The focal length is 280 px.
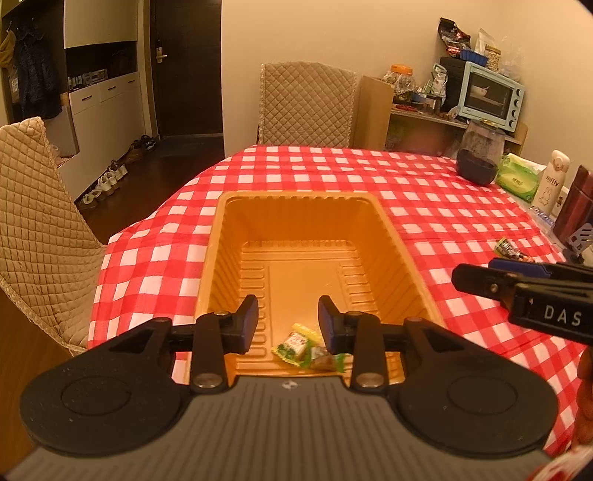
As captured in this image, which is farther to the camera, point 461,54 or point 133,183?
point 133,183

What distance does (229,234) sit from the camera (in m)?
0.333

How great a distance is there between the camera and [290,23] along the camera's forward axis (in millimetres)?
1090

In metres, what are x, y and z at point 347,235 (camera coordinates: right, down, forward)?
(0.084, 0.003, 0.392)

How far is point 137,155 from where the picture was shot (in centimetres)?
238.9

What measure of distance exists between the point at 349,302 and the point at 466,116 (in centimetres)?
131.1

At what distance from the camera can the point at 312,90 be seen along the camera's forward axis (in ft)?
3.676

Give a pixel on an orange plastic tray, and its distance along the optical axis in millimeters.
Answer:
(219, 259), 275 millimeters

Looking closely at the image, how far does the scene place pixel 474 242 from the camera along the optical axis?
0.408m

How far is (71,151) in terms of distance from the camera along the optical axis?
155.4 centimetres

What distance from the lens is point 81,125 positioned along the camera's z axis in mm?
1593

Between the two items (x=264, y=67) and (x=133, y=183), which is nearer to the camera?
(x=264, y=67)

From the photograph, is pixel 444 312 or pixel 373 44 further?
pixel 373 44

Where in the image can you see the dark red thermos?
(575, 207)

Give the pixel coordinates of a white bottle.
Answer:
[552,181]

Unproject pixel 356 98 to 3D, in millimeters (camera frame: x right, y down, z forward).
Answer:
(372, -741, 1362)

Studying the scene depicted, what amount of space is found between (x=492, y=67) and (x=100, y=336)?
5.709ft

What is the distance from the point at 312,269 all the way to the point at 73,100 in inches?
87.53

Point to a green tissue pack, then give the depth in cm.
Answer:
[517, 178], 58.5 cm

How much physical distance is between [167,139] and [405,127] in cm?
263.4

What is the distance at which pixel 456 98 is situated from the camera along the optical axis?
1.074m
